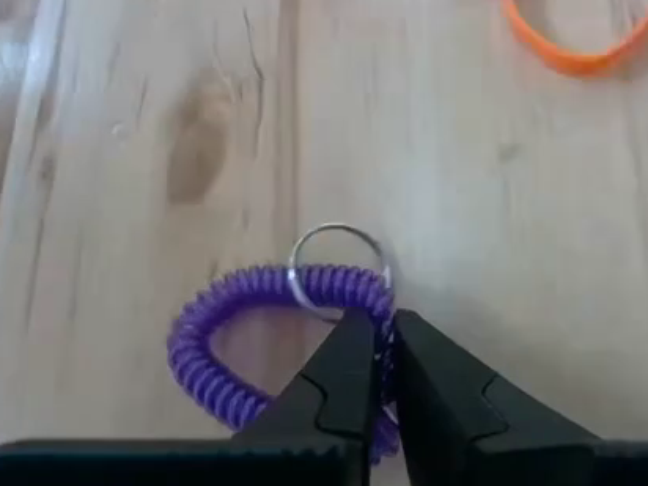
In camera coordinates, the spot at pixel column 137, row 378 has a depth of 130 millimeters.
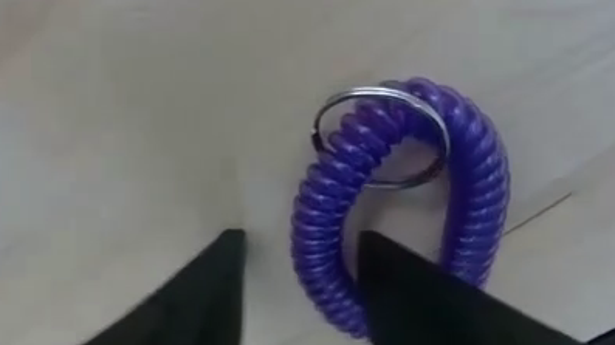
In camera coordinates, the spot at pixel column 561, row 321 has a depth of 110 millimeters.
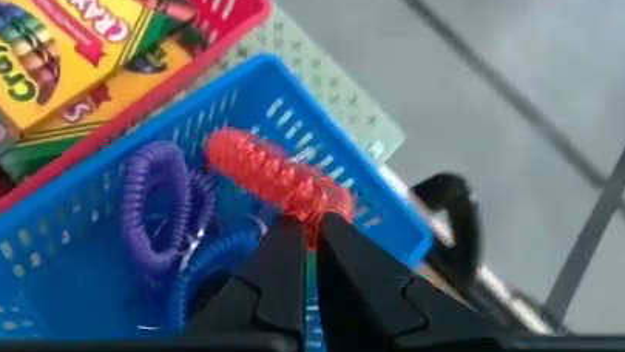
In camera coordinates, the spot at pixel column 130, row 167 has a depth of 175 millimeters.
